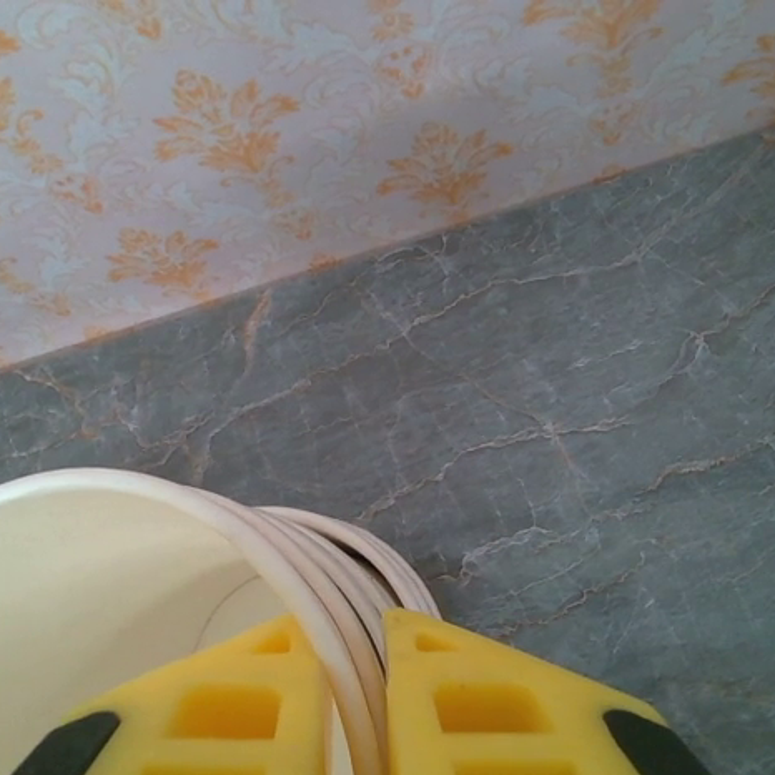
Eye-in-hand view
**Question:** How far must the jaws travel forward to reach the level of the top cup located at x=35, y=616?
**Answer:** 1.8 cm in the pointing direction.

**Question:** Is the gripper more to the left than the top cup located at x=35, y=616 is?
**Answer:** no

